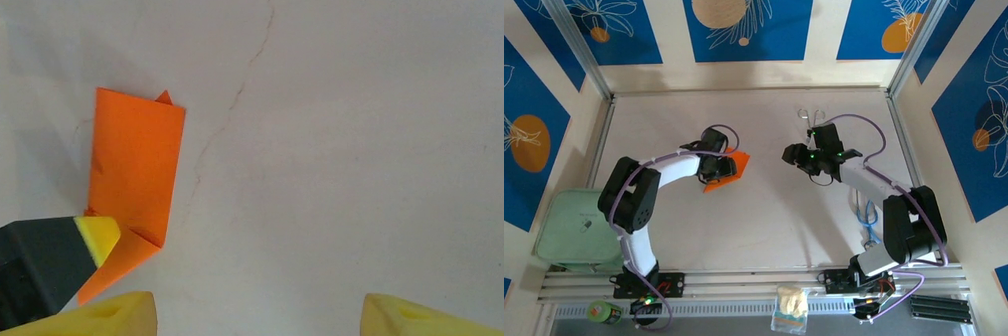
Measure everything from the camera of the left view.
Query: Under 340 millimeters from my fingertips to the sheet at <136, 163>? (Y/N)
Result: Y
